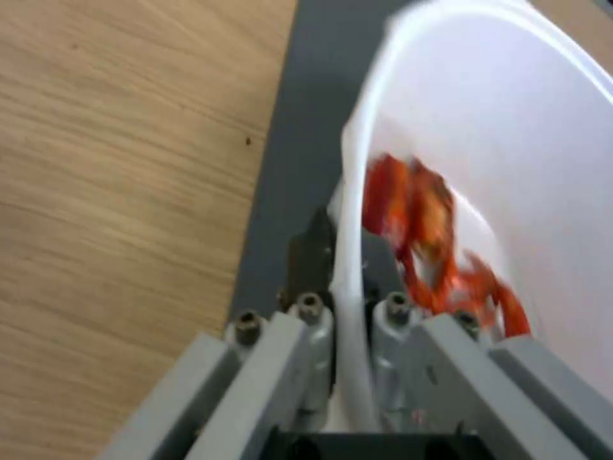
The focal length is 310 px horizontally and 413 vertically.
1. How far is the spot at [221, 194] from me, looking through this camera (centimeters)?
17.1
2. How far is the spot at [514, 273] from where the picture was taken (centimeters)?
21.6
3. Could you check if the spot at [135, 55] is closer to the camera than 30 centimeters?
Yes.
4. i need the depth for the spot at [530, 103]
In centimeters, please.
18.7
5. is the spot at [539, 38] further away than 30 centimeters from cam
No.
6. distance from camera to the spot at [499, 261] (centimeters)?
21.8
